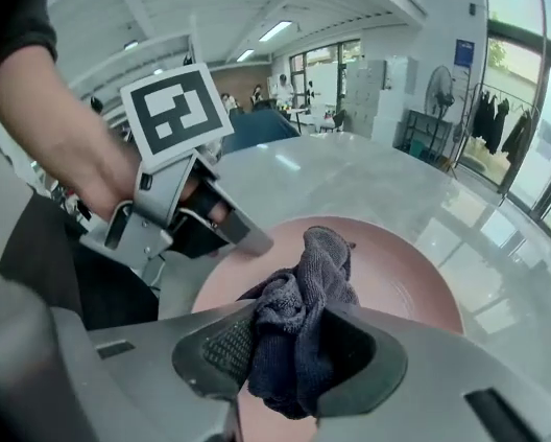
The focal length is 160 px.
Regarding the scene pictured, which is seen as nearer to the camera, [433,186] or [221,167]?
[433,186]

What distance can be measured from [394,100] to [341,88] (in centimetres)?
221.2

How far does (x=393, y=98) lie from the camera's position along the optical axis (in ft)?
6.01

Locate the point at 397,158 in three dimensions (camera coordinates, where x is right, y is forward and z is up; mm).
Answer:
(372, 390, 198)

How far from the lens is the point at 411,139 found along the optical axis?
2.11 m

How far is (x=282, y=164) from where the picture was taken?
40.8cm

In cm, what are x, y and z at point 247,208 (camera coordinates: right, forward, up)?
(-5.2, 29.6, 2.4)

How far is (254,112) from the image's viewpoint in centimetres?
74.7

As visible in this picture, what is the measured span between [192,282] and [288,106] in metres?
4.36

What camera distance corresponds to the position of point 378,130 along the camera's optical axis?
2371 millimetres

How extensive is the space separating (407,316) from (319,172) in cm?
32.4

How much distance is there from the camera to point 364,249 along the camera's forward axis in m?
0.18

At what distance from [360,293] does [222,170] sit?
437 mm

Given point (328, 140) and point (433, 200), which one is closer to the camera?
point (433, 200)

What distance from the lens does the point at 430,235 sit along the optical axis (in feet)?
0.62

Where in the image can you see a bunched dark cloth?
(303,284)

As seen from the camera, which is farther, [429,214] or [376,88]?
[376,88]

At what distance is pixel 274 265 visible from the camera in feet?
0.63
